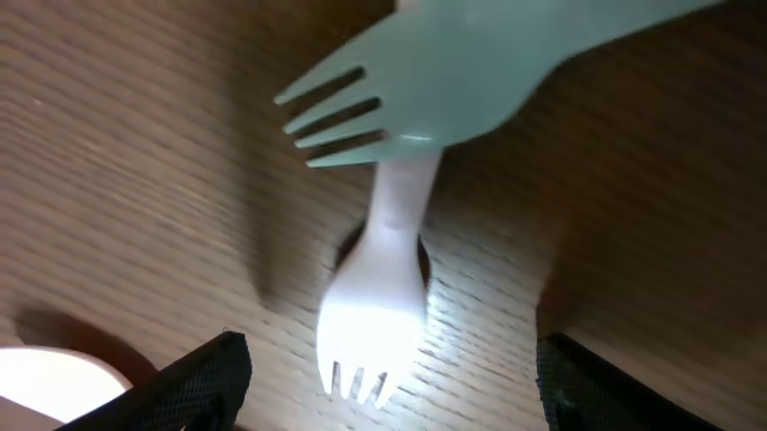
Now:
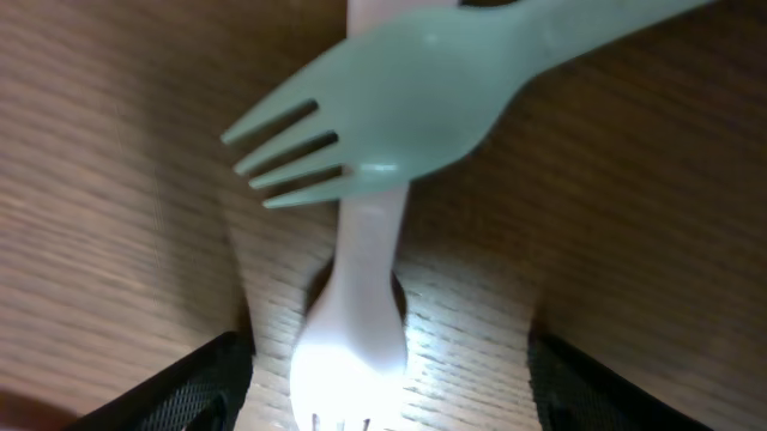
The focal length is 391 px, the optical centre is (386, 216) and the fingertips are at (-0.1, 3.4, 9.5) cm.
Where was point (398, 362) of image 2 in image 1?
[417, 321]
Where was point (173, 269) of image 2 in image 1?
[219, 217]
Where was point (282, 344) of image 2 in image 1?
[311, 297]
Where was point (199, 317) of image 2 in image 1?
[237, 264]
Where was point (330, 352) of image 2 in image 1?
[355, 306]
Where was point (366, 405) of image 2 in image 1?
[384, 357]
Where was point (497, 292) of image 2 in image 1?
[516, 265]
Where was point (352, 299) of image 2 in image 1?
[380, 257]
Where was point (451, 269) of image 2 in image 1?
[474, 240]
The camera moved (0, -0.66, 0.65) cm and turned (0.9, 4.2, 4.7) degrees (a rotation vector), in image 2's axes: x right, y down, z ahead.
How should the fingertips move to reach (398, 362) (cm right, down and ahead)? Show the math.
Same point in image 1: (417, 321)
Lens distortion: small
With the camera's turn undone = (417, 321) rotated by (-0.9, -4.2, -4.7) degrees = (397, 325)
Parallax in y = 325 - 362 = -37 px
Pixels from centre = 325 - 216 = 109 px
Depth = (focal length * move down - pixels from centre * move ahead) / parallax = (391 * (-0.66) - 109 * 0.65) / (-37) = (-258.06 - 70.85) / (-37) = -328.91 / (-37) = 8.9 cm
Right of the camera = (x - centre x) * depth / focal length = (398 - 386) * 8.9 / 391 = 0.3 cm
Down from the camera = (y - centre y) * depth / focal length = (362 - 216) * 8.9 / 391 = 3.3 cm
From the fingertips = (right, down, depth) - fingertips = (0.3, 3.3, 8.9) - (-0.1, 3.4, 9.5) = (0.4, -0.1, -0.6) cm
Between the fingers? yes
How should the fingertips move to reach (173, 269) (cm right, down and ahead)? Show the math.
Same point in image 1: (219, 217)
Lens distortion: small
With the camera's turn undone = (219, 217) rotated by (-0.9, -4.2, -4.7) degrees = (185, 239)
Parallax in y = 239 - 269 = -30 px
Pixels from centre = 239 - 216 = 23 px
Depth = (focal length * move down - pixels from centre * move ahead) / parallax = (391 * (-0.66) - 23 * 0.65) / (-30) = (-258.06 - 14.95) / (-30) = -273.01 / (-30) = 9.1 cm
Right of the camera = (x - centre x) * depth / focal length = (173 - 386) * 9.1 / 391 = -5.0 cm
Down from the camera = (y - centre y) * depth / focal length = (269 - 216) * 9.1 / 391 = 1.2 cm
From the fingertips = (right, down, depth) - fingertips = (-5.0, 1.2, 9.1) - (-0.1, 3.4, 9.5) = (-4.9, -2.2, -0.4) cm
Between the fingers? no
